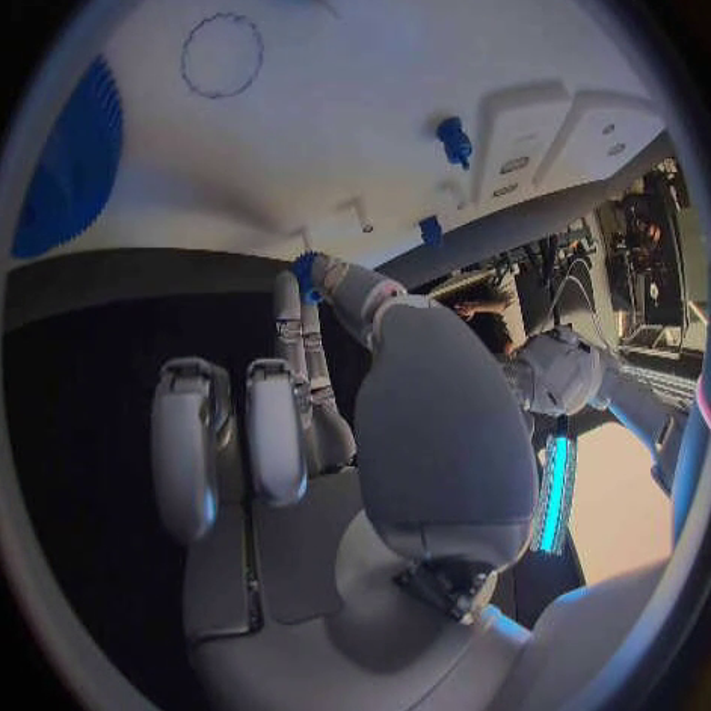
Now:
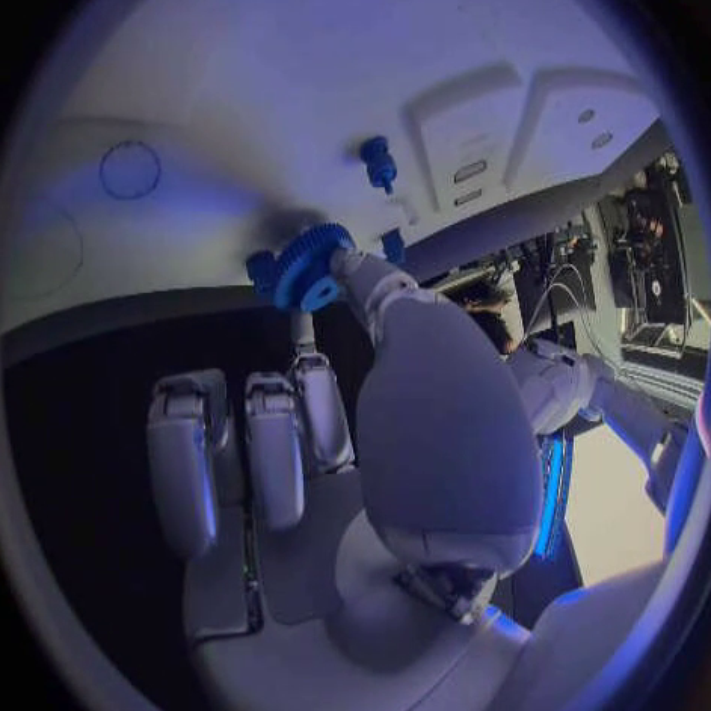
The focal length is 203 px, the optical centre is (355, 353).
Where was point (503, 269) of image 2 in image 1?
[505, 271]
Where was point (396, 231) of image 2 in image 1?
[434, 218]
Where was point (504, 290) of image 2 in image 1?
[506, 292]
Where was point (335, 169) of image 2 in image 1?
[413, 140]
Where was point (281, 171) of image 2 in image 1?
[369, 125]
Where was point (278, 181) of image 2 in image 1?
[362, 137]
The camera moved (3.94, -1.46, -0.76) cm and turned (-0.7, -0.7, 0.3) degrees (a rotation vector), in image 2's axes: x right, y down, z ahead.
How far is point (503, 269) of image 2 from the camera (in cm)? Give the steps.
Match in image 1: (505, 271)
Lens distortion: too large to triangulate
Depth by eye ≈ 103.3 cm
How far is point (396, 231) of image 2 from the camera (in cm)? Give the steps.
Match in image 1: (434, 218)
Lens distortion: too large to triangulate
Depth by eye ≈ 17.5 cm
